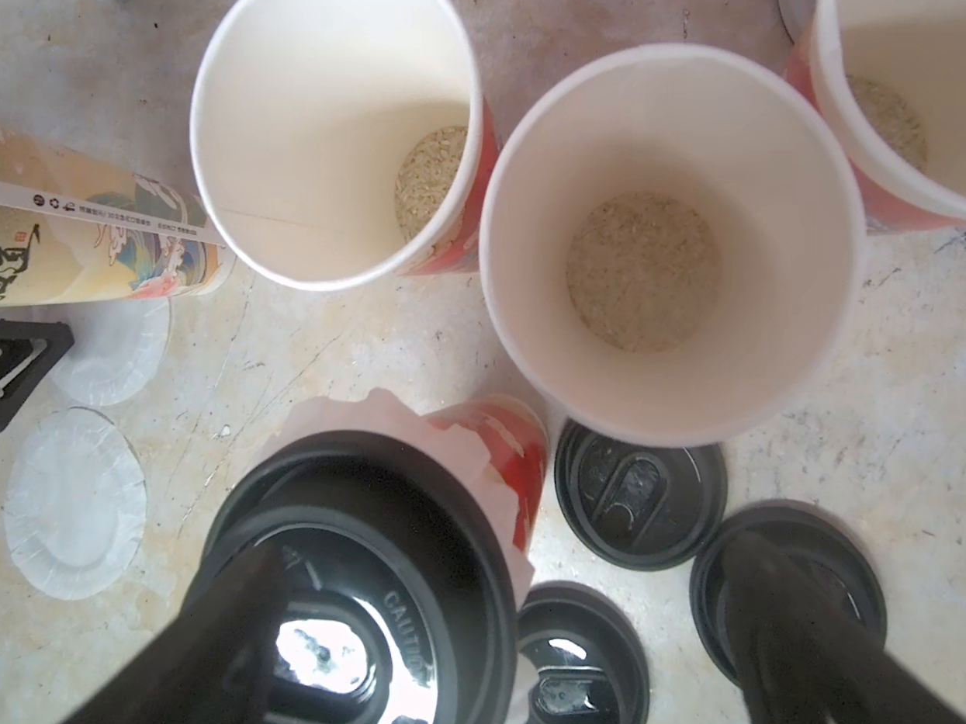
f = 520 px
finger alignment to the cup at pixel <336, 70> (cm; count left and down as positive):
6.0, -7.0
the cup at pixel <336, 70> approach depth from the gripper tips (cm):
13.5
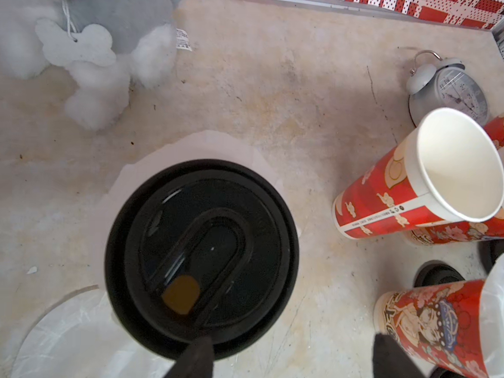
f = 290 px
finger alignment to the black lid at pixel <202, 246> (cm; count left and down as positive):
4.0, -0.7
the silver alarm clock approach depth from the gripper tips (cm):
39.0
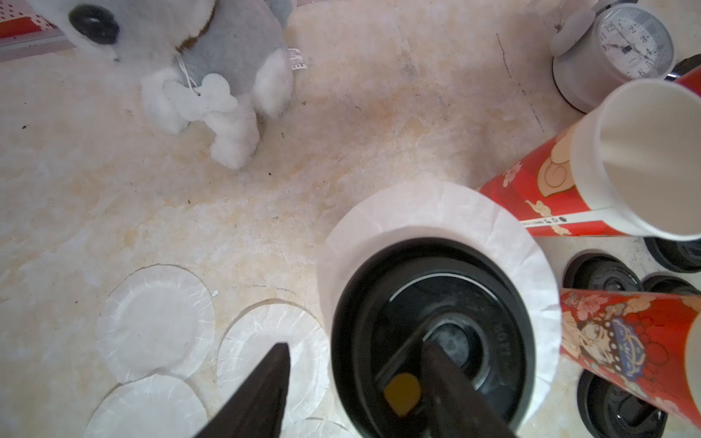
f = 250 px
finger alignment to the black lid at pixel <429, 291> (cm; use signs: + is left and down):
-3.0, -1.9
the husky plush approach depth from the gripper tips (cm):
13.2
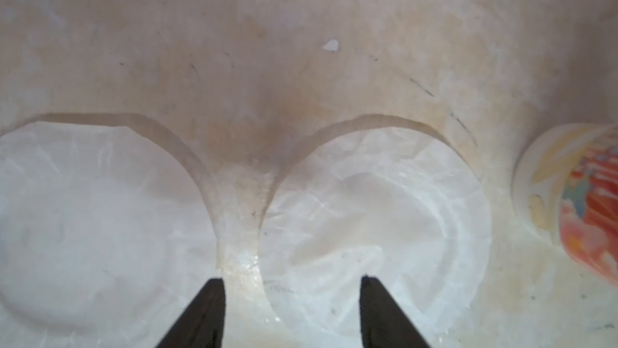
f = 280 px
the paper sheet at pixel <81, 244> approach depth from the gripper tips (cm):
3.4
